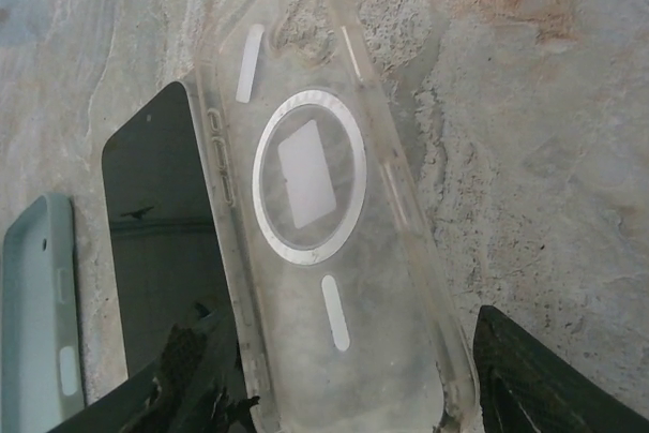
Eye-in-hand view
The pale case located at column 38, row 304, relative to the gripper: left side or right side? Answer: The pale case located at column 38, row 304 is positioned to the gripper's left.
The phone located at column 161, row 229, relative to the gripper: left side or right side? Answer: The phone located at column 161, row 229 is positioned to the gripper's left.
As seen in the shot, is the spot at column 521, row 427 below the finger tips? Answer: Yes.
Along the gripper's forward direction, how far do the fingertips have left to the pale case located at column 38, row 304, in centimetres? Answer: Only counting the approach direction, the pale case located at column 38, row 304 is forward of the fingertip plane by 11.1 centimetres.
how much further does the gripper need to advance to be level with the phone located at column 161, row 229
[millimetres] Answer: Along the tool axis, the phone located at column 161, row 229 sits beyond the tool tip by 70 millimetres.
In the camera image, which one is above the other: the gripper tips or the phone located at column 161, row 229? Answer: The phone located at column 161, row 229 appears above the gripper tips in the camera image.
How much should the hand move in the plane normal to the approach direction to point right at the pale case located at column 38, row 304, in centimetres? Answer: To center the pale case located at column 38, row 304 on the tool axis, the gripper moves 18.3 centimetres to the left and 9.9 centimetres down.
